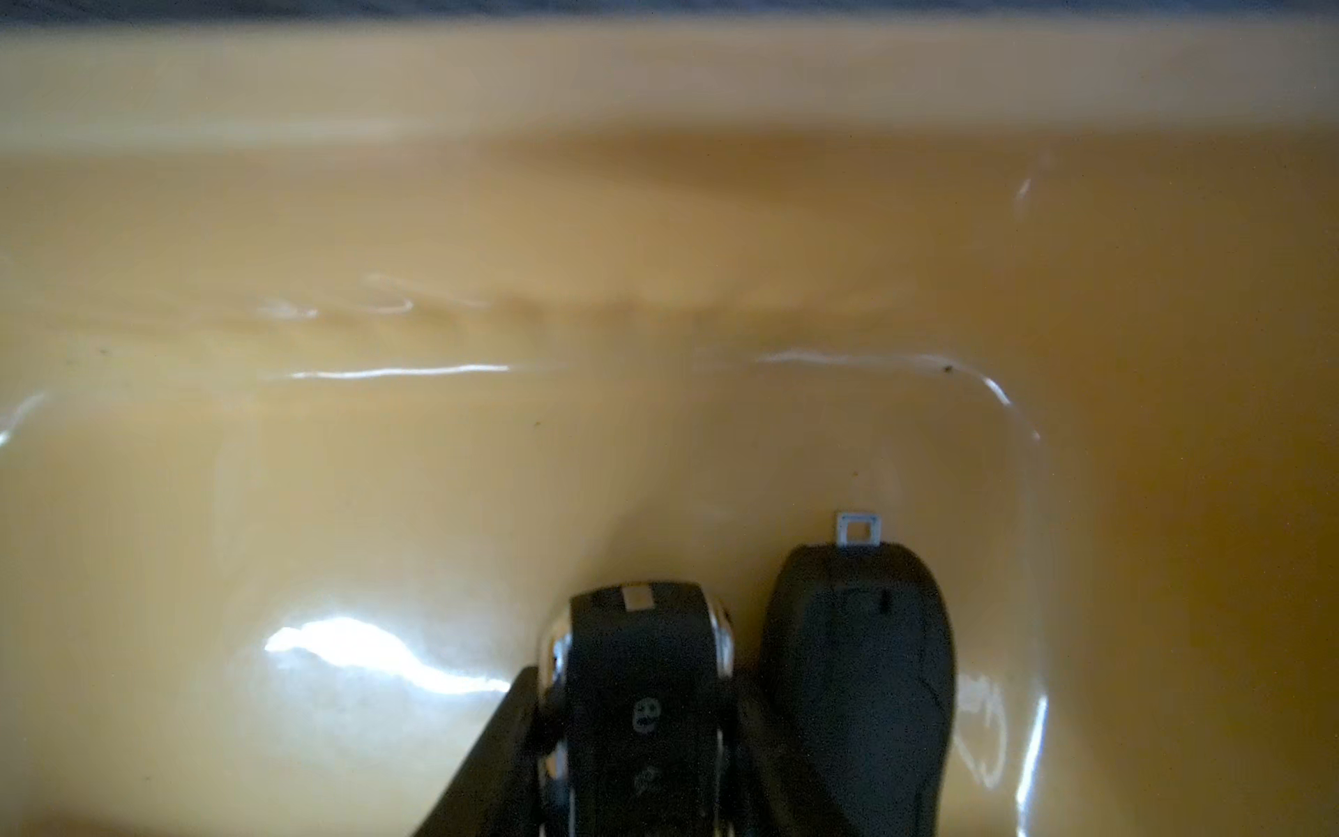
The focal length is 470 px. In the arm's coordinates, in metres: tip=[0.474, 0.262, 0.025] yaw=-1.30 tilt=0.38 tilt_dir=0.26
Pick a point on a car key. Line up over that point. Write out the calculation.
Car key: at (639, 689)
Spot straight below the gripper: (654, 688)
Error right in the image ≈ -0.003 m
Error up in the image ≈ 0.012 m
Image right, in the arm's axes = (cos(yaw), sin(yaw)) = (cos(-1.30), sin(-1.30)) = (0.267, -0.964)
Image up, in the arm's axes = (-sin(yaw), cos(yaw)) = (0.964, 0.267)
Move = error right × image right + error up × image up = -0.003 × (0.267, -0.964) + 0.012 × (0.964, 0.267) = (0.011, 0.006) m
Goal = tip + move = (0.474, 0.262) + (0.011, 0.006) = (0.485, 0.268) m
Distance to move = √(0.011² + 0.006²) = 0.013 m
Lined up already (within 0.02 m)? 0.013 < 0.02, so yes
